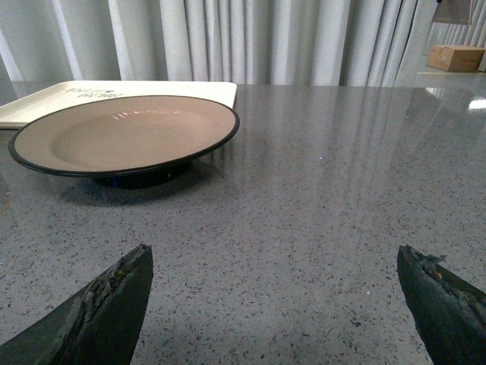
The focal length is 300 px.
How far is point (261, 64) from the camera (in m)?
0.700
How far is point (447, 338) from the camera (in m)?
0.078
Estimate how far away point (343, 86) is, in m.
0.733
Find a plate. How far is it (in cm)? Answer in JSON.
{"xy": [125, 133], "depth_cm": 38.4}
